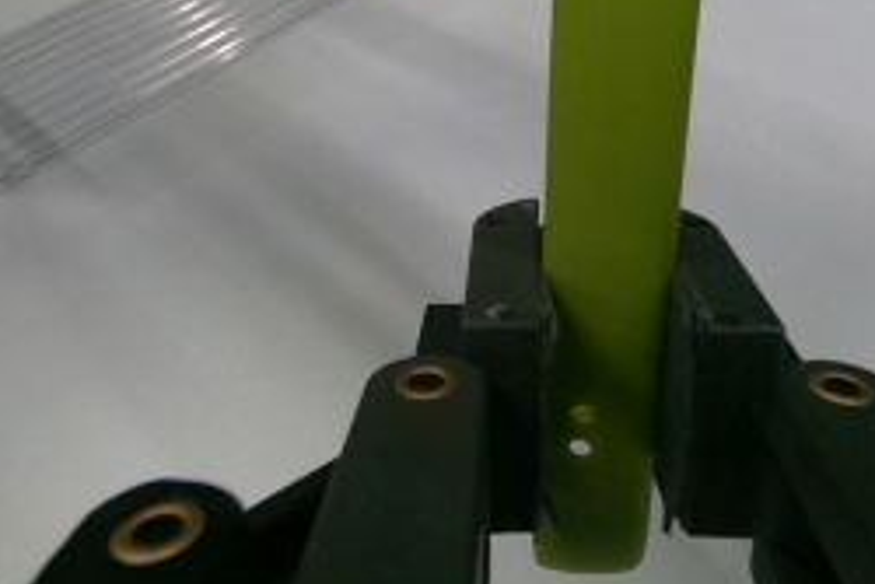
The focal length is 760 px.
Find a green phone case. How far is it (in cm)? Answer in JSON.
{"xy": [628, 50], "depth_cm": 7.5}
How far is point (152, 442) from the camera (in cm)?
18.2
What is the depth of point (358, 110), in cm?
26.9
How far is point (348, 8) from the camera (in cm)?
31.8
